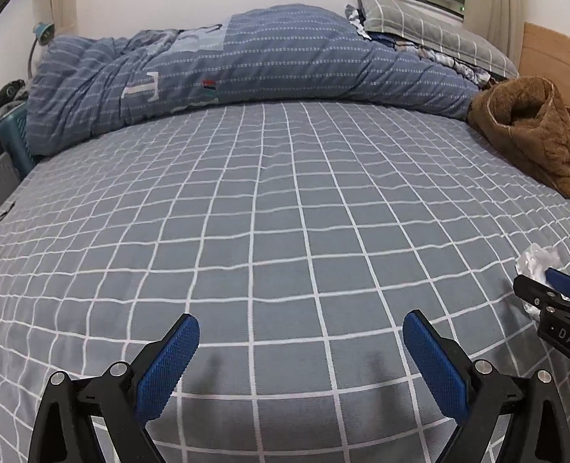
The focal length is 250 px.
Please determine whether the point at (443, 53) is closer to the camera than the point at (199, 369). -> No.
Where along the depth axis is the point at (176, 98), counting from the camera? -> 22.4 in.
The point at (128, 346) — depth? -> 5.9 in.
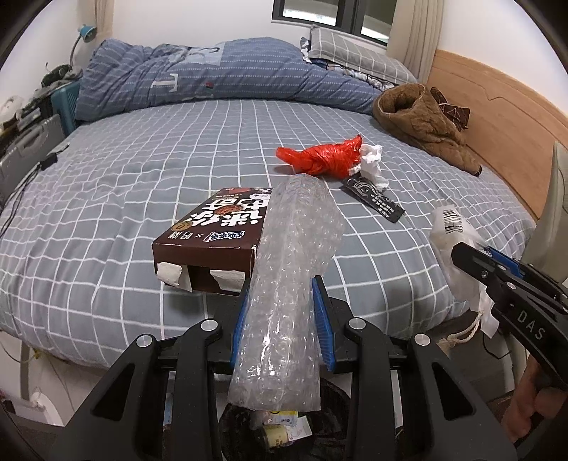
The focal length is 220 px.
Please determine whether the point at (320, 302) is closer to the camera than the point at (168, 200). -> Yes.
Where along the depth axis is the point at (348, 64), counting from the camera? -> 31.6 in.
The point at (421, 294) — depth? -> 9.5 in.
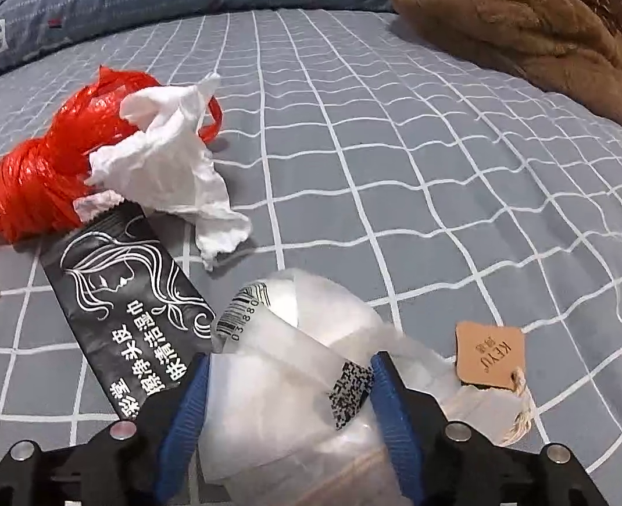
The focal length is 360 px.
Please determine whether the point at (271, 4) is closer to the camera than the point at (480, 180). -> No.
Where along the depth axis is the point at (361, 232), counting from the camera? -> 7.3 in.
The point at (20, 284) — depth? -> 6.1 in.
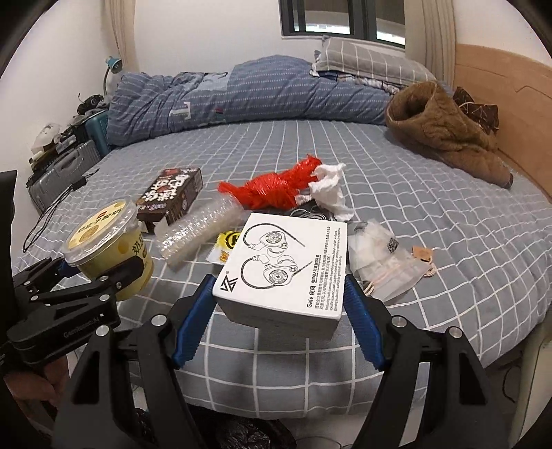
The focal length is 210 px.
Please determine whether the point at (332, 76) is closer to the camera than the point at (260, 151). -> No.
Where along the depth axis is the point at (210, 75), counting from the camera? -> 33.0 in.
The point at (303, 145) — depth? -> 23.8 in.
